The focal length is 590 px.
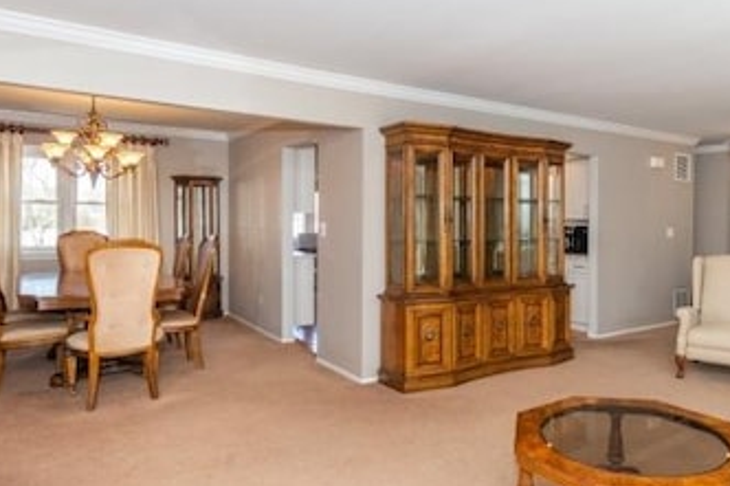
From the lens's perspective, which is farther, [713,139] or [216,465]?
[713,139]

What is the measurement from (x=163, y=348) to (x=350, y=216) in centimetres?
246

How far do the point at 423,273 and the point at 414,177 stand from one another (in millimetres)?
742

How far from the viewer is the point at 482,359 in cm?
462

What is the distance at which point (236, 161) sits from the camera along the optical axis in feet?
25.7

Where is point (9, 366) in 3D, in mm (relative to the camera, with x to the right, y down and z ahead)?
(-2851, 1008, 5571)

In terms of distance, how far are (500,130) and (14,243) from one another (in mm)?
5233

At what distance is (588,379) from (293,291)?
10.5 ft

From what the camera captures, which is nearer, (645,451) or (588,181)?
(645,451)

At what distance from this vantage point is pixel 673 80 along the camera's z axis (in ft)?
12.8

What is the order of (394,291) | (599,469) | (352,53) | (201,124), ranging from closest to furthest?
1. (599,469)
2. (352,53)
3. (394,291)
4. (201,124)

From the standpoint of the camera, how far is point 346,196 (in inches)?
190

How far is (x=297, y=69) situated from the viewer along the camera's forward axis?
4.15 m

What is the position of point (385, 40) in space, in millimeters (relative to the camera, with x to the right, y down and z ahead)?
(143, -1174, 3417)

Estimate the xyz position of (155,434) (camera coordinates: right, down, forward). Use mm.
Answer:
(-1172, 1108, 3764)

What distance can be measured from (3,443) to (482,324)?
10.0 ft

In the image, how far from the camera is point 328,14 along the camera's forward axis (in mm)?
3031

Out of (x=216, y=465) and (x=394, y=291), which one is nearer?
(x=216, y=465)

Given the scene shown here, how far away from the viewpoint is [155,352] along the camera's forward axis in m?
4.57

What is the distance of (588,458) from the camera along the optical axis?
7.38 ft

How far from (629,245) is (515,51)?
349 cm

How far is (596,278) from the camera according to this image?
5.87 meters

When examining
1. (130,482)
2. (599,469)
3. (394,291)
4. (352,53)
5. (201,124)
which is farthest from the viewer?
(201,124)
